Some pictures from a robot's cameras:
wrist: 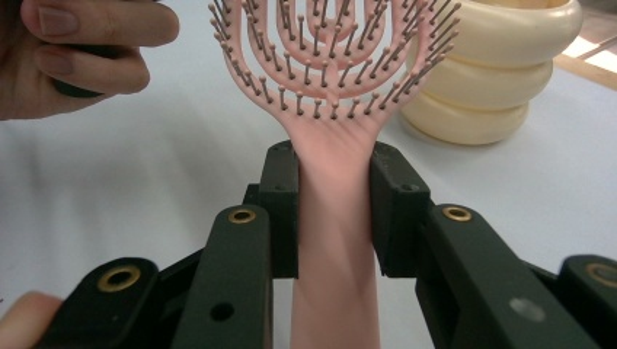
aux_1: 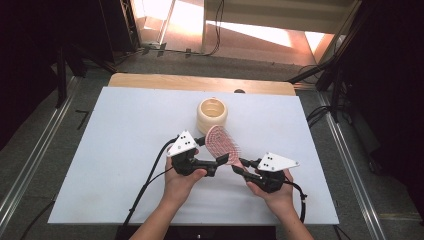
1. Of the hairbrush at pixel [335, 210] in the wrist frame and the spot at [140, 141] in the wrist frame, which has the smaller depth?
The hairbrush at pixel [335, 210] in the wrist frame is closest.
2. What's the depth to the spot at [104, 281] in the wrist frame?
It's about 59 millimetres away.
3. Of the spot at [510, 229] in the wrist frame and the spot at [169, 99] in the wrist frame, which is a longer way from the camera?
Farther: the spot at [169, 99] in the wrist frame
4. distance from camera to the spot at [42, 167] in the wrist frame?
It's about 231 millimetres away.
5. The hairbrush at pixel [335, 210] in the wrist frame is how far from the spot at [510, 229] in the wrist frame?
Straight line: 159 millimetres.
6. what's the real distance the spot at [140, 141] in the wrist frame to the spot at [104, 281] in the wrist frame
The distance is about 221 millimetres.
